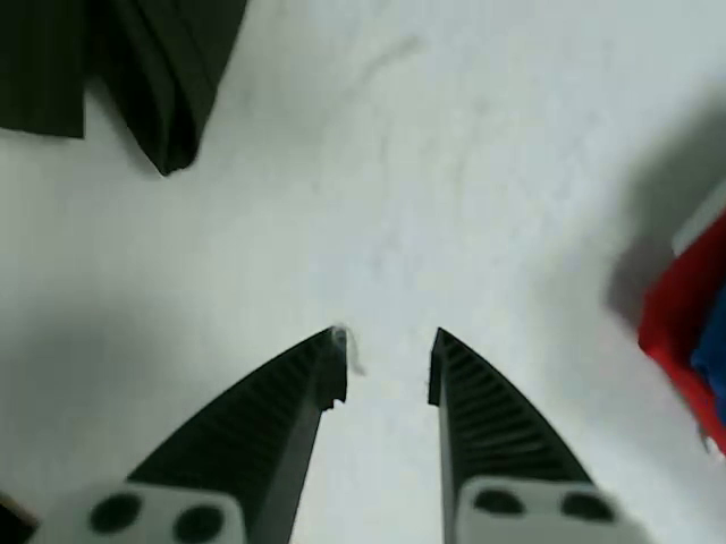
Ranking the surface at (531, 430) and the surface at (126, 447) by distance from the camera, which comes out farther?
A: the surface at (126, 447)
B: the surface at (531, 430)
A
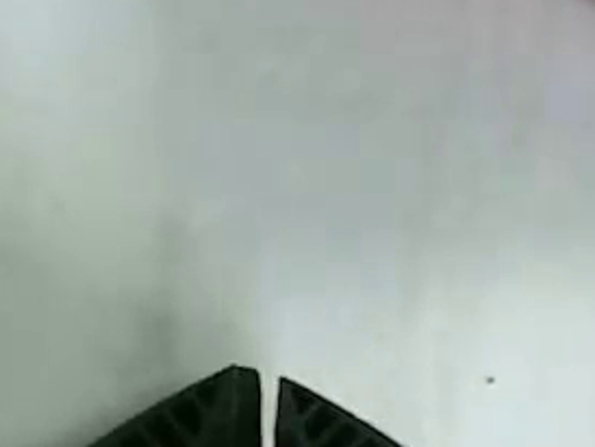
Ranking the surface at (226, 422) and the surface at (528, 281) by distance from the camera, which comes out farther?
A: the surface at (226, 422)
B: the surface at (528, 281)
B
